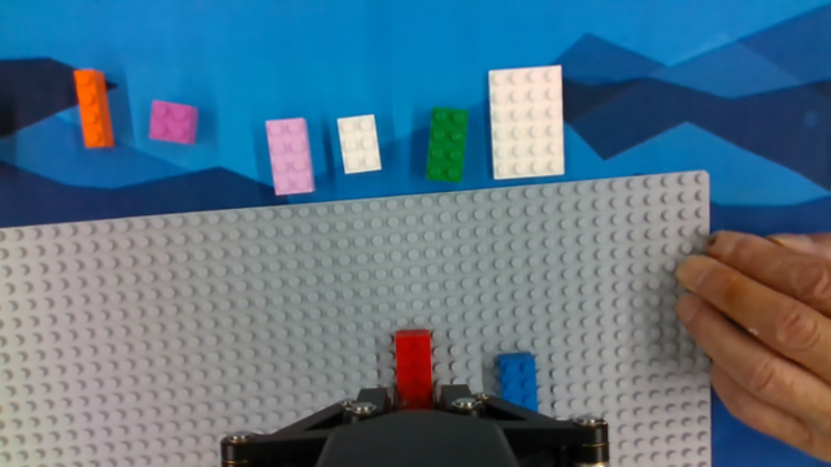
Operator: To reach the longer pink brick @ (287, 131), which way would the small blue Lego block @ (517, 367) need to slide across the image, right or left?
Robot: left
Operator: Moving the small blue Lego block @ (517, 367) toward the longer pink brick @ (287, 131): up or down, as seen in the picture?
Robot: up
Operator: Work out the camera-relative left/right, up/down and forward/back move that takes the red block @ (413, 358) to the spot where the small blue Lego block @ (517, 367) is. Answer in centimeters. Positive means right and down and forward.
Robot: (4.8, 0.6, 1.0)
